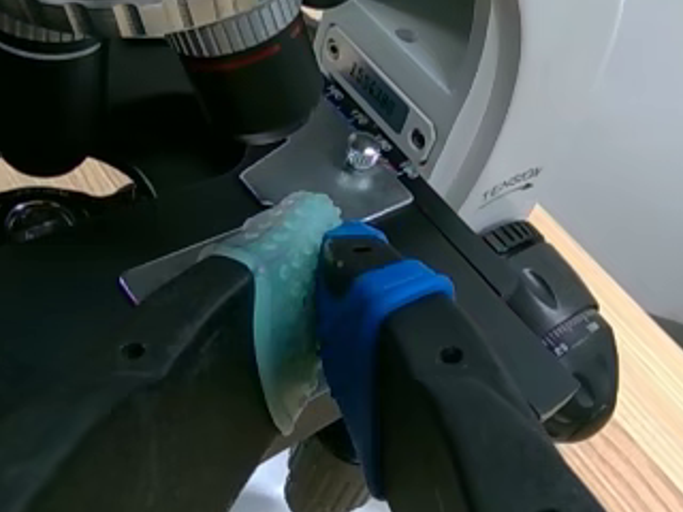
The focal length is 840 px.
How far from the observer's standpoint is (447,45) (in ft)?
0.646

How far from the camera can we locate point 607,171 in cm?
120.4

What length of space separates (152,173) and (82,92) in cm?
3.5

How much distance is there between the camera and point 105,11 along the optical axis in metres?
0.133

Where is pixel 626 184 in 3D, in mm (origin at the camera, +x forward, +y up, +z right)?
(1214, 106, 423)

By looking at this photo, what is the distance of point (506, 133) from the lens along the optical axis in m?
0.198

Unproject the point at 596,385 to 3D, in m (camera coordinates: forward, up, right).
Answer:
(0.234, -0.037, 0.073)

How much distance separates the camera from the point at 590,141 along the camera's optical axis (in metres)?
1.170

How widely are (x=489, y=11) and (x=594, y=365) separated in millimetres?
111

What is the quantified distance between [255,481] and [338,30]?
144mm

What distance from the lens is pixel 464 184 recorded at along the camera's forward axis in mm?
211

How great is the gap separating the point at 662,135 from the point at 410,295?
3.742ft

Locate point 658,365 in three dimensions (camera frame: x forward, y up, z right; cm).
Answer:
(44.3, -6.0, 17.2)

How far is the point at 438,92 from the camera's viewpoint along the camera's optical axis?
0.639 ft

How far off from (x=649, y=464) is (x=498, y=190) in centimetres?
24.1

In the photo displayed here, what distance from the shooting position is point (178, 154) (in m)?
0.198

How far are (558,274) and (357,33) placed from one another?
91mm

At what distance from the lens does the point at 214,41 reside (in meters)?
0.158
